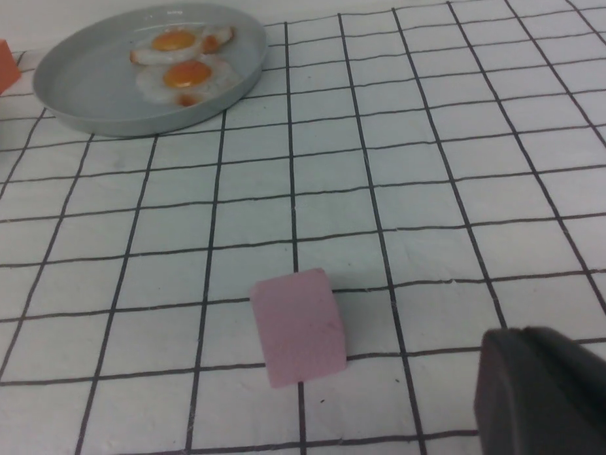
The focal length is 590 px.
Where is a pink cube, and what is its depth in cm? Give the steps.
Pixel: (299, 327)
Endpoints: (287, 274), (312, 379)
Span in the image = sqrt((312 - 287)**2 + (379 - 274)**2) = 108 px
Physical span ~ 4.7 cm
Depth = focal length * physical span / span in the image = 590 * 4.7 / 108 = 25.7 cm
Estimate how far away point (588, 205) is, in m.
0.322
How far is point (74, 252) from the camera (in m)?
0.346
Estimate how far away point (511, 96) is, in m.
0.407
